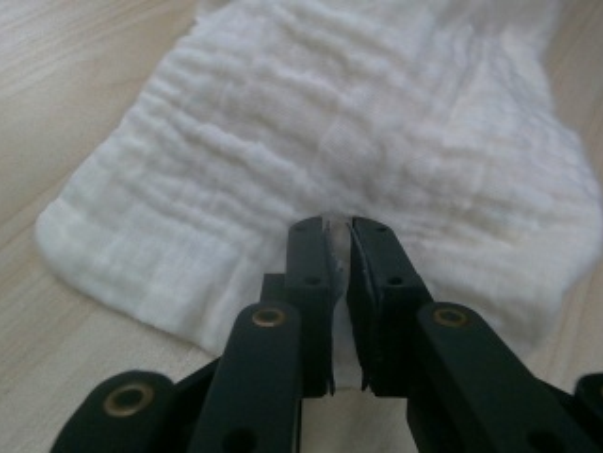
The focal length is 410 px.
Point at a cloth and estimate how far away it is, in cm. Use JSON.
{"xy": [351, 123], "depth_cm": 12.1}
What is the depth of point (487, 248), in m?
0.105
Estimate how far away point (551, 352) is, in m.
0.105
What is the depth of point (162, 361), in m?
0.100
